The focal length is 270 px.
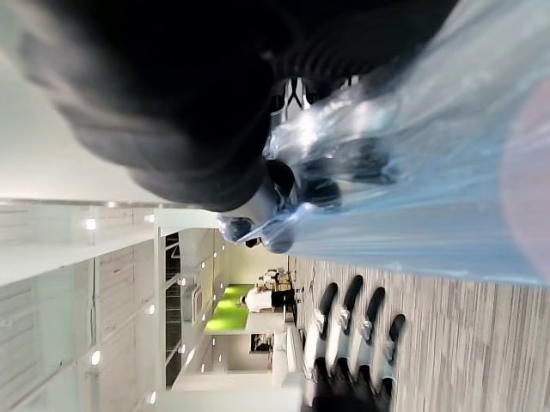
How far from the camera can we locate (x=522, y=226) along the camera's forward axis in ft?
0.365

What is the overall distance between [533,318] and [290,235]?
1.056 m

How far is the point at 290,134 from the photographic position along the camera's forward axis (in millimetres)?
131

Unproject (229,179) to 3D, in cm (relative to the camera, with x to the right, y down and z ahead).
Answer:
(-0.8, -1.0, 6.6)

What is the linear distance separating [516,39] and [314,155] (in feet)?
0.287

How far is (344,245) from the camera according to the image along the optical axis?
0.133m

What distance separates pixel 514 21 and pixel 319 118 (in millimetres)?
112

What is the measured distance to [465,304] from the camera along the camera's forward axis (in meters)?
1.039

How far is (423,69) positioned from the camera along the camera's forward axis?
108 mm

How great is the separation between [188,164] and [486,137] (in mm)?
115

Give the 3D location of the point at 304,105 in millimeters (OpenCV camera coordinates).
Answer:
(20, -55, 130)

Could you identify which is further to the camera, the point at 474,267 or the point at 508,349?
the point at 508,349

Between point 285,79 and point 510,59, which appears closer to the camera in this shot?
point 285,79

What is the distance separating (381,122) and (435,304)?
54.44 inches

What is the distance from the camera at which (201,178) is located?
6.1 cm

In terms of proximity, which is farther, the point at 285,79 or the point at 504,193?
the point at 504,193

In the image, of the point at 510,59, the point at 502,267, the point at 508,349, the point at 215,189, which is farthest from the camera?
the point at 508,349

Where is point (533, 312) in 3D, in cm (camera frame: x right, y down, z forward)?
(79.4, 27.6, 78.3)

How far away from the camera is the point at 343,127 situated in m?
0.124

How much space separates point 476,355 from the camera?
0.973m

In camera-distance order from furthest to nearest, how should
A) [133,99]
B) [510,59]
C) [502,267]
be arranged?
1. [502,267]
2. [510,59]
3. [133,99]

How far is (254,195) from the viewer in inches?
3.17
